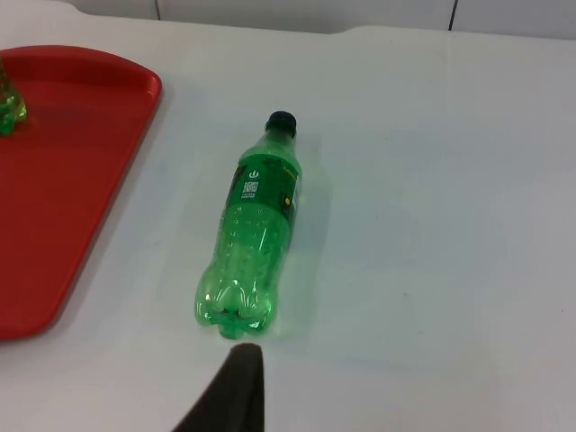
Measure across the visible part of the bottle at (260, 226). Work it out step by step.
Physical size ≈ 6.1 cm
Edge pixels: (222, 214), (291, 236)
Apparent size = √((291 - 222)² + (236 - 214)²) = 72 px
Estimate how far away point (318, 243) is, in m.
0.499
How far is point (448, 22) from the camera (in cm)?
72.2
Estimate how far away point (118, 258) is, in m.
0.490
